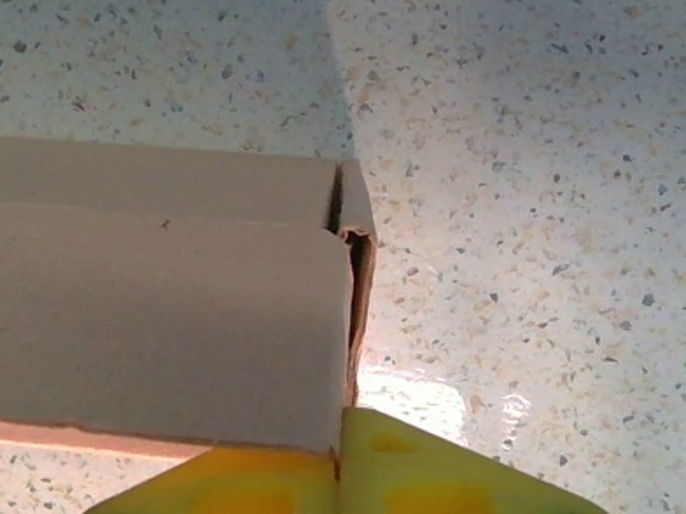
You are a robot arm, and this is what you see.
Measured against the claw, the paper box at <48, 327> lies left.
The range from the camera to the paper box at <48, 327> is 85 millimetres.
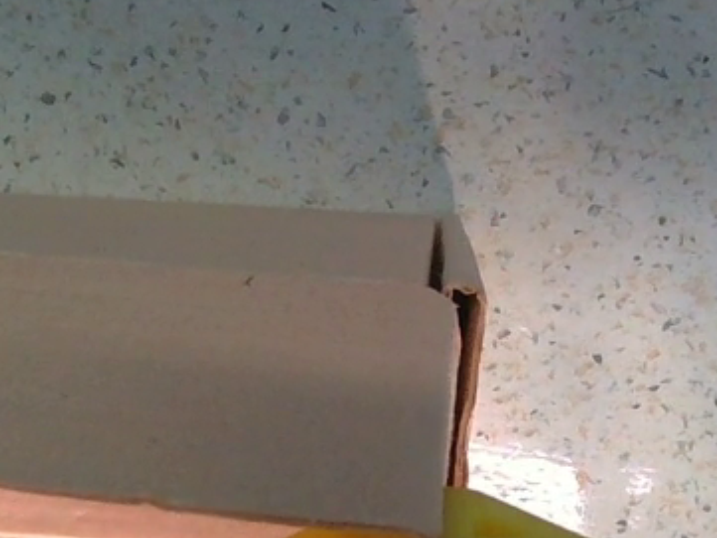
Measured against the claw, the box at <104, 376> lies left.
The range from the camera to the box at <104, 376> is 90 millimetres.
